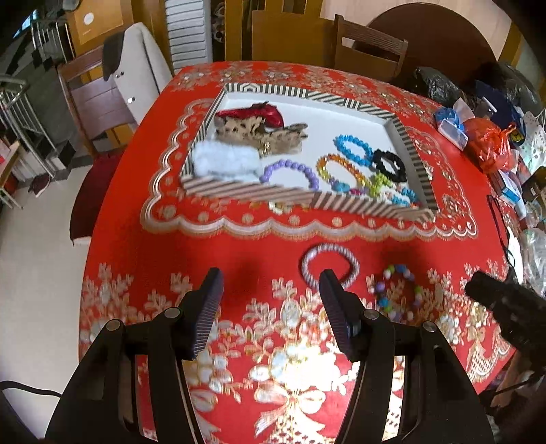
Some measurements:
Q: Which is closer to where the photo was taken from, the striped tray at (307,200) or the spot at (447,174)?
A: the striped tray at (307,200)
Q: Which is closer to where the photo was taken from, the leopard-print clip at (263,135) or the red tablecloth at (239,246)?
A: the red tablecloth
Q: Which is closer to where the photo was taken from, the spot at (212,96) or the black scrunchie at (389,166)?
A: the black scrunchie at (389,166)
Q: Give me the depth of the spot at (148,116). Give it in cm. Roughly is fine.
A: 31 centimeters
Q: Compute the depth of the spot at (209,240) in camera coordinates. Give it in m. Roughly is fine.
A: 0.21 meters
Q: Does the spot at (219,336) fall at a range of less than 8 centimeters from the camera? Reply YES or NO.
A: NO
